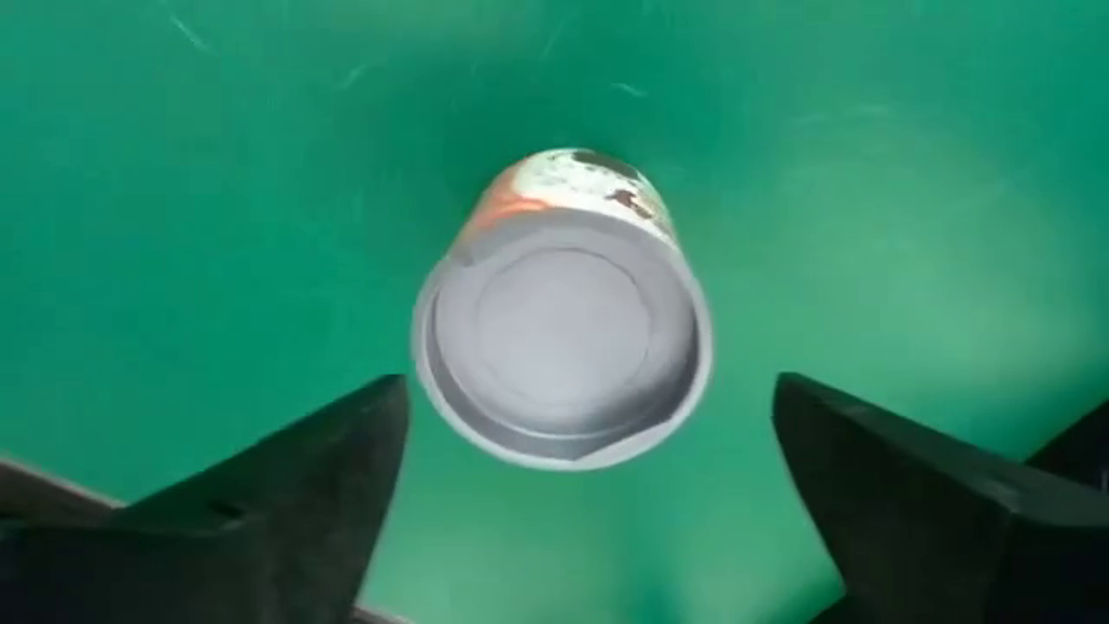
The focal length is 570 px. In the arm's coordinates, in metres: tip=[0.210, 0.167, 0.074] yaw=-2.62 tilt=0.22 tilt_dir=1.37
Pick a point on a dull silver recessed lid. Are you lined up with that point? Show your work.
Dull silver recessed lid: at (565, 335)
Spot straight below the gripper: (608, 335)
Error right in the image ≈ -0.009 m
Error up in the image ≈ 0.000 m
Image right, in the arm's axes = (cos(yaw), sin(yaw)) = (cos(-2.62), sin(-2.62)) = (-0.867, -0.498)
Image up, in the arm's axes = (-sin(yaw), cos(yaw)) = (0.498, -0.867)
Move = error right × image right + error up × image up = -0.009 × (-0.867, -0.498) + 0.000 × (0.498, -0.867) = (0.008, 0.004) m
New position = tip + move = (0.210, 0.167) + (0.008, 0.004) = (0.218, 0.171) m
Distance to move = √(0.008² + 0.004²) = 0.009 m
Lined up (within 0.02 m)? 0.009 < 0.02, so yes
